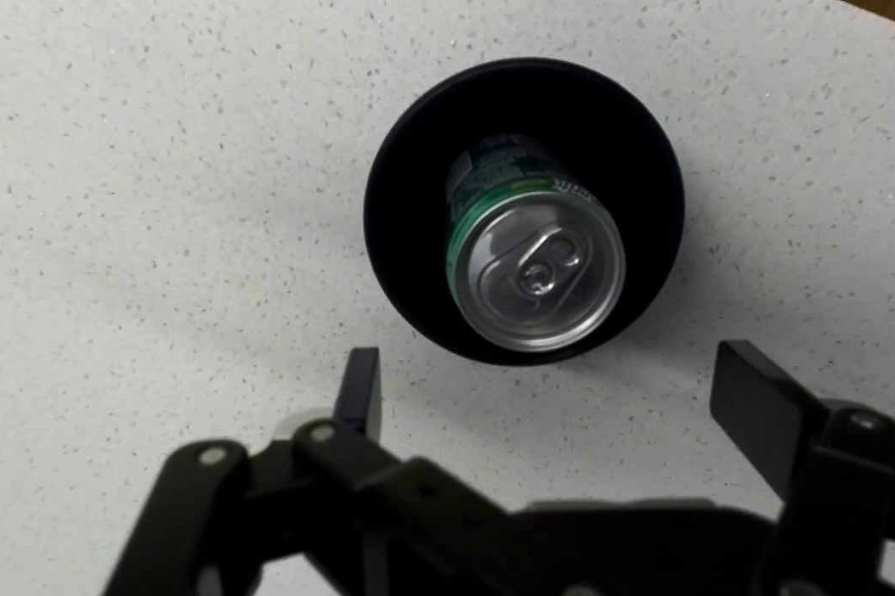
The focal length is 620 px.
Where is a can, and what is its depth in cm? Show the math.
Position in the image: (536, 253)
Edge pixels: (446, 243), (621, 242)
Apparent span = sqrt((621 - 446)**2 + (243 - 242)**2) = 175 px
Actual span ~ 5.4 cm
Distance = focal length * actual span / apparent span = 620 * 5.4 / 175 = 19.1 cm
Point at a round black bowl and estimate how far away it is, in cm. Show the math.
Position in the image: (544, 98)
Edge pixels: (364, 211), (683, 211)
Apparent span = 683 - 364 = 319 px
Actual span ~ 12.3 cm
Distance = focal length * actual span / apparent span = 620 * 12.3 / 319 = 23.9 cm
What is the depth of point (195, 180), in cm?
30.8
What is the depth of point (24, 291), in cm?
34.3
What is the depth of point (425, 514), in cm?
8.4
